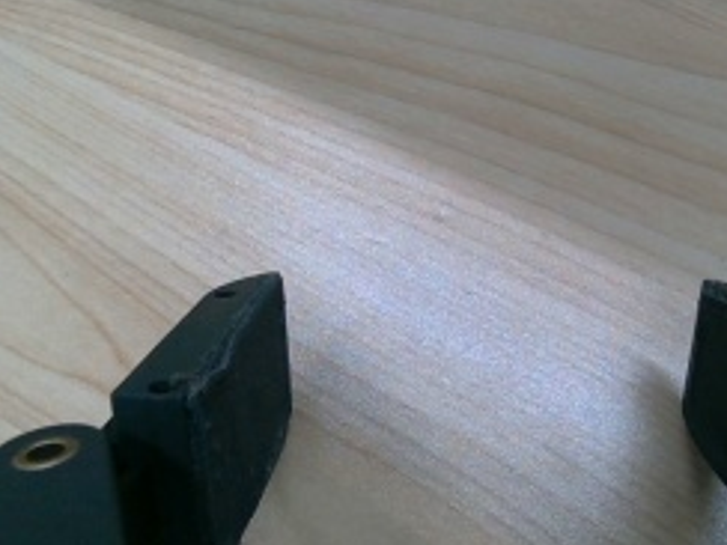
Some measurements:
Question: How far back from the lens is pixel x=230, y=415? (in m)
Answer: The camera is 0.073 meters from pixel x=230, y=415.

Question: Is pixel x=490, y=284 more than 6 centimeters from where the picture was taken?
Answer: Yes.

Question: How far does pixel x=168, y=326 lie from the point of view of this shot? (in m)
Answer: 0.116 meters.

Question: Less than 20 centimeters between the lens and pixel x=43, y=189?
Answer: Yes.

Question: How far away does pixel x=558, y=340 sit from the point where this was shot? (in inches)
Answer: Close to 4.3 inches.

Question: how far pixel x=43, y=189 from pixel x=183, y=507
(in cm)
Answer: About 9.0 centimeters.

